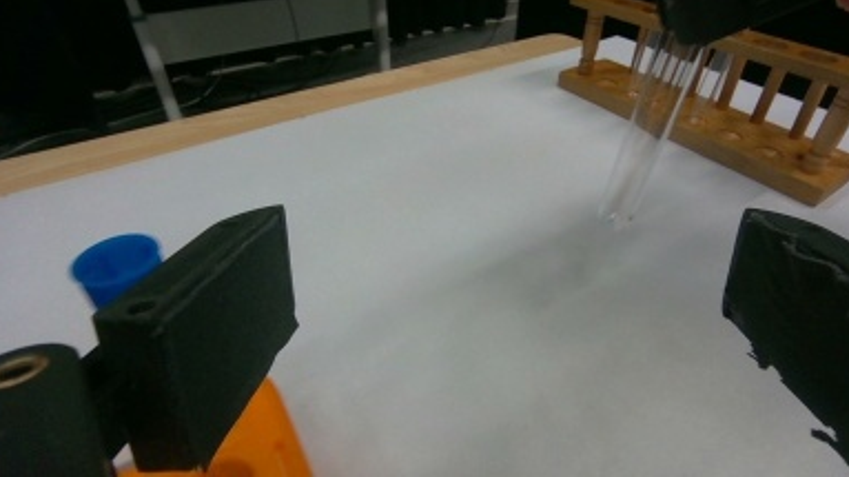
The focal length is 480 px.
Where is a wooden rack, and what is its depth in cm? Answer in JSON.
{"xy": [801, 165], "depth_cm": 33.0}
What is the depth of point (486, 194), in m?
0.323
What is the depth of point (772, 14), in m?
0.130
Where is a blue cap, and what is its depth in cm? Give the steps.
Position in the image: (116, 262)
Endpoints: (82, 288), (149, 237)
Span in the image = sqrt((149 - 82)^2 + (288 - 237)^2) = 84 px
Physical span: about 1.7 cm
Depth = focal length * physical span / span in the image = 480 * 1.7 / 84 = 9.7 cm
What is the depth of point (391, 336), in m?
0.230
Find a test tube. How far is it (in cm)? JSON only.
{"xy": [677, 58], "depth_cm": 14.7}
